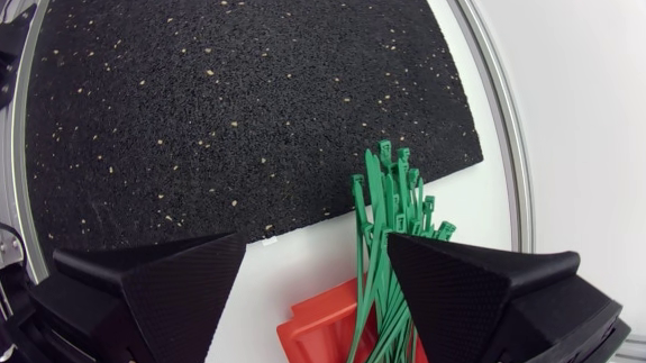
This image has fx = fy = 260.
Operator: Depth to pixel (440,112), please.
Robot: It's roughly 29.5 cm from the lens.
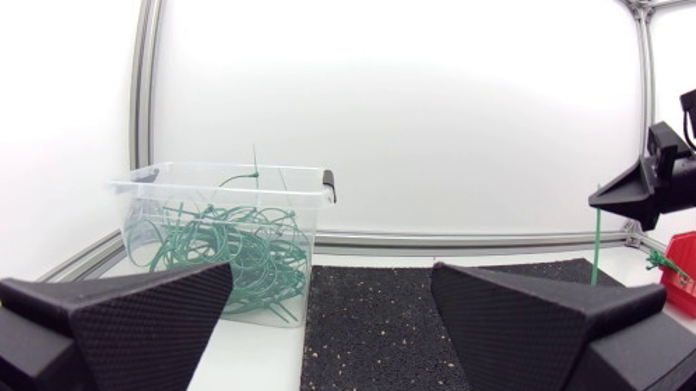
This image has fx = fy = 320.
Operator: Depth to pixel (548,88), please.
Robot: It's roughly 61.0 cm from the lens.
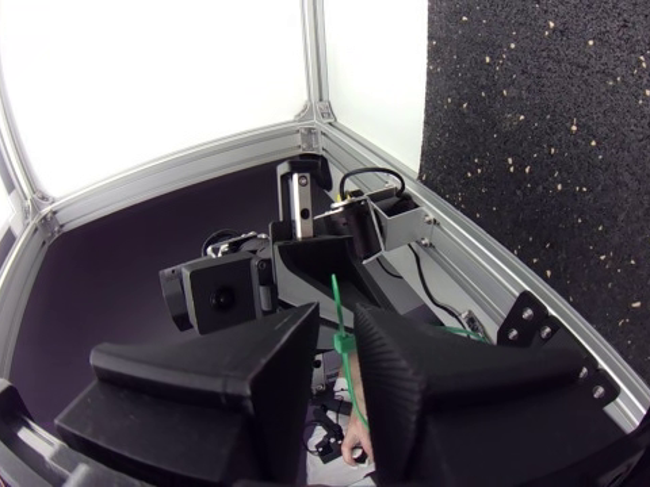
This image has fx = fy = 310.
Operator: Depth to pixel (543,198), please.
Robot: It's roughly 23.6 cm from the lens.
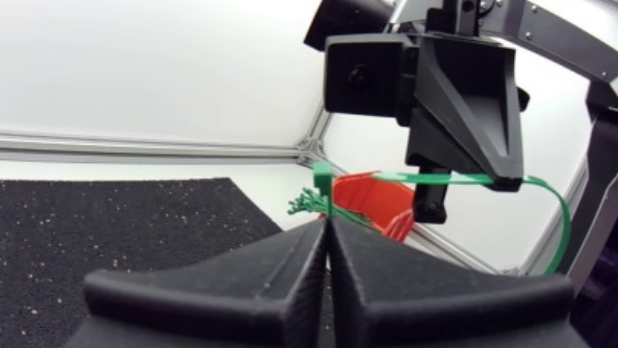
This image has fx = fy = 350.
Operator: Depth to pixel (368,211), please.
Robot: It's roughly 83.0 cm from the lens.
